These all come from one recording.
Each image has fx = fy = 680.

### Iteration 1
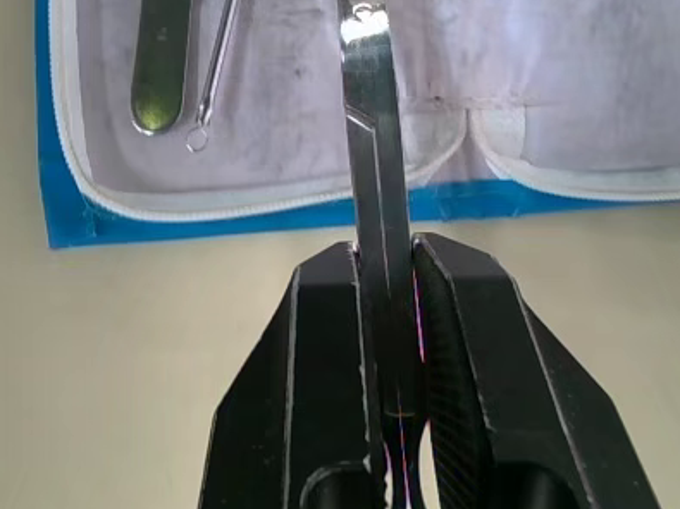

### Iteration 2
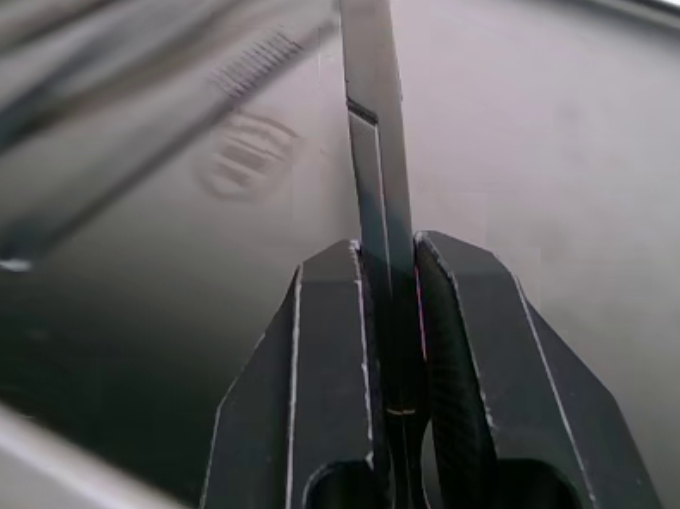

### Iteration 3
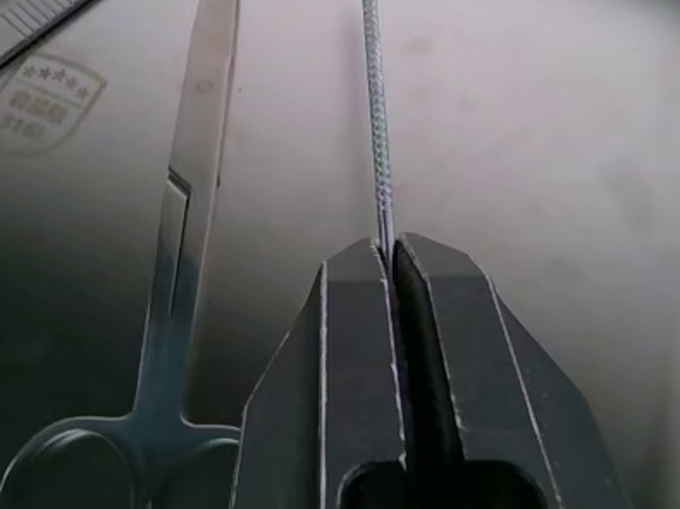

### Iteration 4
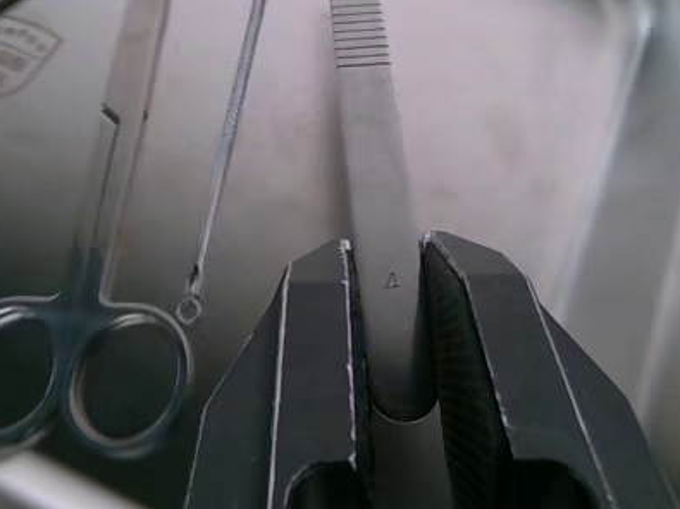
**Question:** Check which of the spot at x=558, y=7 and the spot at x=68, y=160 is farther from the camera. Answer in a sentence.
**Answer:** Of the spot at x=558, y=7 and the spot at x=68, y=160, the more remote from the camera is the spot at x=558, y=7.

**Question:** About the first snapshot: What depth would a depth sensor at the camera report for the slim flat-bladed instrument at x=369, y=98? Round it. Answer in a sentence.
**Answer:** The z-distance from the camera to the slim flat-bladed instrument at x=369, y=98 is 4 inches.

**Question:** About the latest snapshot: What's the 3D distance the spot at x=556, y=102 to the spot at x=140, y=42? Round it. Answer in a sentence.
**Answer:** The real-world distance between the spot at x=556, y=102 and the spot at x=140, y=42 is approximately 4 inches.

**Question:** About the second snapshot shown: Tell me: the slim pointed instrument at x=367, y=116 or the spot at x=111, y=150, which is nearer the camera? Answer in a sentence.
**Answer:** In the comparison between the slim pointed instrument at x=367, y=116 and the spot at x=111, y=150, the closer to the camera is the slim pointed instrument at x=367, y=116.

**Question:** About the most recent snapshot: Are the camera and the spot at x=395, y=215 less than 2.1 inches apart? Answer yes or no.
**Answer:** No

